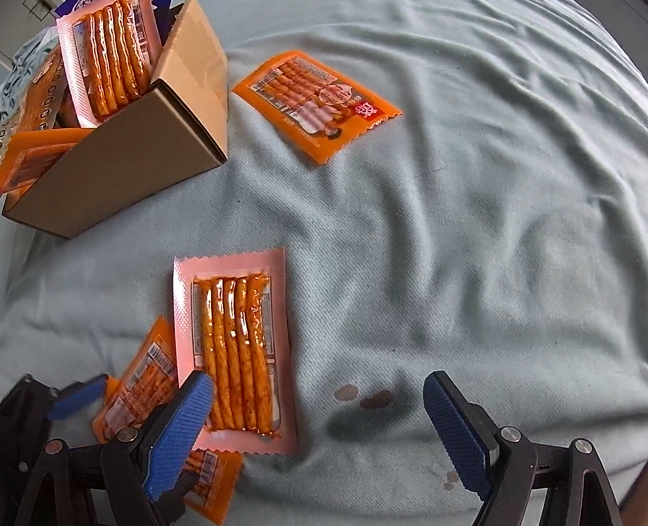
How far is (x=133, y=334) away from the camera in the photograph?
0.147m

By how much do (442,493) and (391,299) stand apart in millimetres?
96

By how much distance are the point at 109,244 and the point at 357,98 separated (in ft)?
0.599

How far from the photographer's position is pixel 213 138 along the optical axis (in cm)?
15.0

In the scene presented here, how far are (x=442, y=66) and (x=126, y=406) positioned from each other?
11.27 inches

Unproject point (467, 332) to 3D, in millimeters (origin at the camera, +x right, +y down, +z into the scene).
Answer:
(62, 28, 117)

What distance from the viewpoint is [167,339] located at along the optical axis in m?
0.142

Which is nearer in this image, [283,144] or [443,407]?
[443,407]

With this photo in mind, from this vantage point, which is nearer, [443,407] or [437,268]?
[443,407]

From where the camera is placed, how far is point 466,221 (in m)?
0.129

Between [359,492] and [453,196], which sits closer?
[359,492]

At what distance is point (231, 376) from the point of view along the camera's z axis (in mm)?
131

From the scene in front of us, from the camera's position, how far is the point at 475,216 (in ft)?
0.423

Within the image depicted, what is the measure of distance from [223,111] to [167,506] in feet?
0.763

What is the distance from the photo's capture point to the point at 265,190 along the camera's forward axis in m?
0.153

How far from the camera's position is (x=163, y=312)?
0.480ft

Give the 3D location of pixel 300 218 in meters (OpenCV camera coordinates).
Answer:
(-0.011, -0.022, 0.144)

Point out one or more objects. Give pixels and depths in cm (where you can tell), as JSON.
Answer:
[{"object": "pale blue sheet", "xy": [486, 210], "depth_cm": 12.9}, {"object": "cardboard box", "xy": [137, 162]}, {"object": "lone orange pack", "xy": [316, 102], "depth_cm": 16.2}, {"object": "pink stick pack", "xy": [235, 353], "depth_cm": 13.3}]
